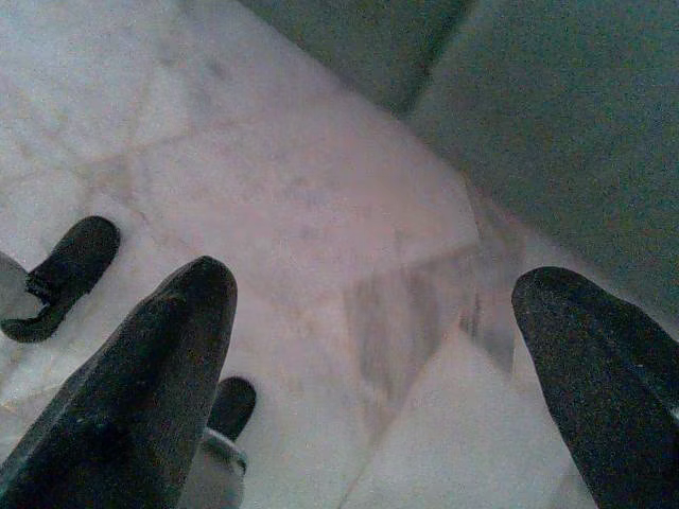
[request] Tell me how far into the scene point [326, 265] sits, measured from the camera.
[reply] About 683 mm
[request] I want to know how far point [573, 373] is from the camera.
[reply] About 80 mm
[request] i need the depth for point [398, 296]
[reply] About 693 mm
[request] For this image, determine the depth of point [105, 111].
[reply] About 652 mm
